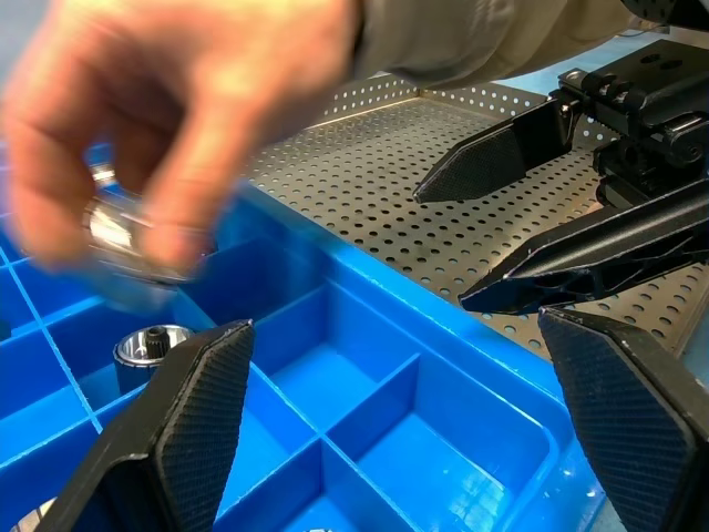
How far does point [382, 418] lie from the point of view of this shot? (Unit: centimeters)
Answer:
Roughly 17.3 centimeters.
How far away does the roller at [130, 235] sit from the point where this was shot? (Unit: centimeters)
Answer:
Roughly 12.8 centimeters.
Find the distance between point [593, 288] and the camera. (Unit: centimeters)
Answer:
Roughly 11.6 centimeters.
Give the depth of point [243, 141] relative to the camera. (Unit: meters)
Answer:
Roughly 0.127 meters.
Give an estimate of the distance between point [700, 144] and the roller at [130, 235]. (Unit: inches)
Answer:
Roughly 6.9 inches.
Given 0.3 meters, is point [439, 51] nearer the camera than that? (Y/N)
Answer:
Y.
